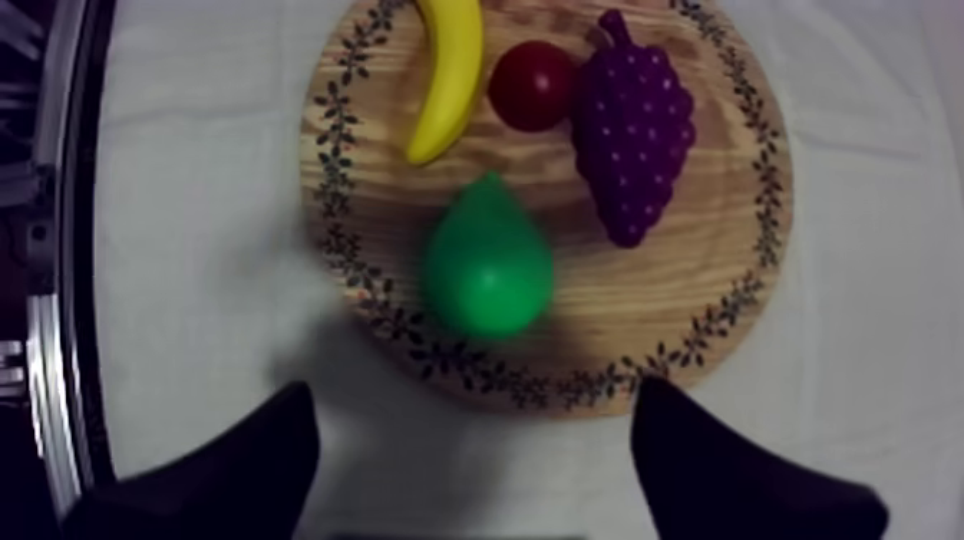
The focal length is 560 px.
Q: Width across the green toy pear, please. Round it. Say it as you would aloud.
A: Six centimetres
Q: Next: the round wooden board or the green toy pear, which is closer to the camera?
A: The green toy pear
